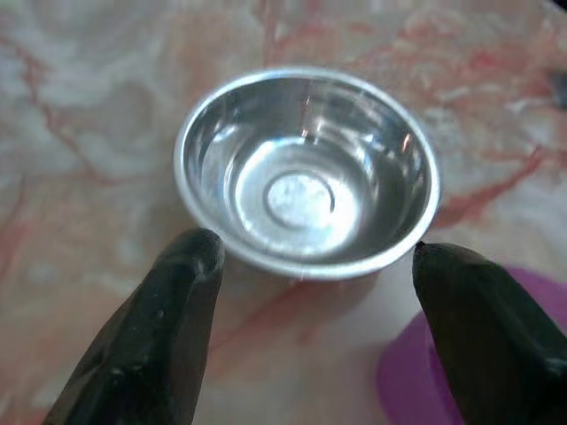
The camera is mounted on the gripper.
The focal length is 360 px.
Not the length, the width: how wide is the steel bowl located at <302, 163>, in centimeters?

The steel bowl located at <302, 163> is approximately 14.8 centimeters in width.

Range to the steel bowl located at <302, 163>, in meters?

The steel bowl located at <302, 163> sits 0.254 meters from the camera.

